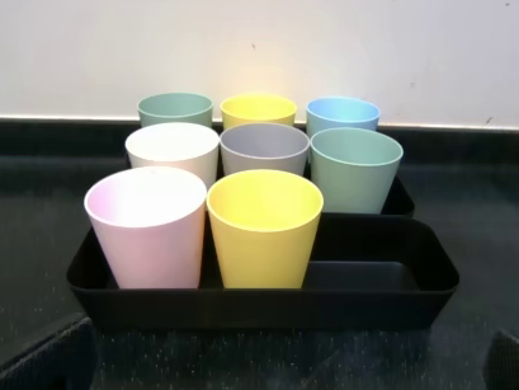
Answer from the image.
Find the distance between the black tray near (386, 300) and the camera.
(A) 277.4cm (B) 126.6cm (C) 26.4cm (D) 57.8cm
(C)
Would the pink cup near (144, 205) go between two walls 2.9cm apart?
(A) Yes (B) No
(B)
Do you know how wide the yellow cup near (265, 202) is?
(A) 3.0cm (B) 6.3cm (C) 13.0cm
(B)
